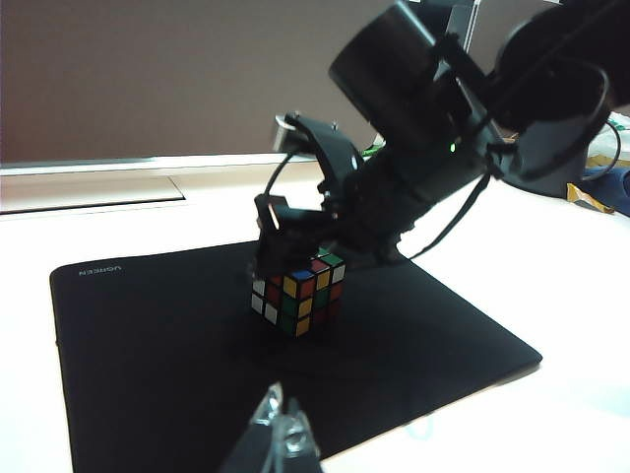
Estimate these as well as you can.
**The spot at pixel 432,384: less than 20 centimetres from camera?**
no

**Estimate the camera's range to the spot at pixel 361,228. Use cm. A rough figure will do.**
around 33 centimetres

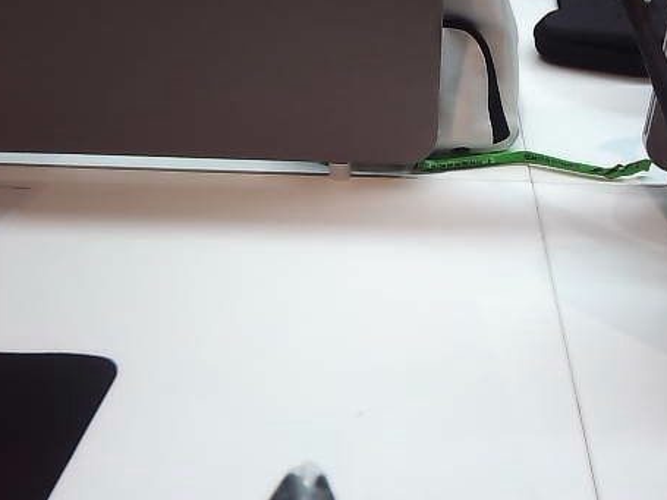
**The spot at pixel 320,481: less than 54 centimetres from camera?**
yes

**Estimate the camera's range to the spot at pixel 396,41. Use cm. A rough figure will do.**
around 59 centimetres

